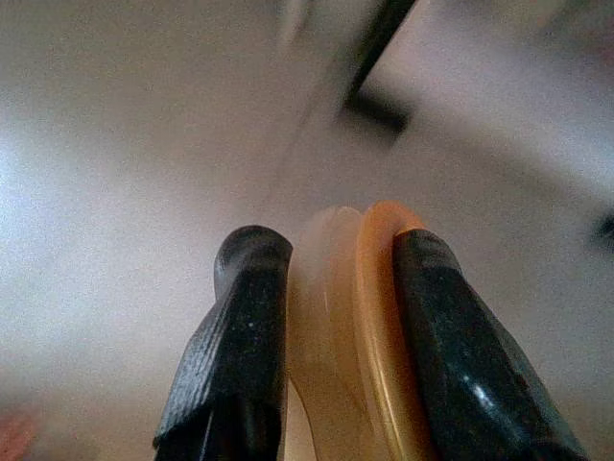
<question>Estimate the camera's range to the spot at 361,424. Don't use digits.</question>
<answer>seven centimetres</answer>
<question>Find the distance between the spot at 6,191 and the camera. Don't use digits.</question>
<answer>fifty-seven centimetres</answer>
<question>From this vantage point, how far off is the spot at 166,288? Don't use digits.</question>
<answer>sixty-two centimetres</answer>
<question>In this image, which is closer: the spot at 354,424 or the spot at 600,270?</question>
<answer>the spot at 354,424</answer>
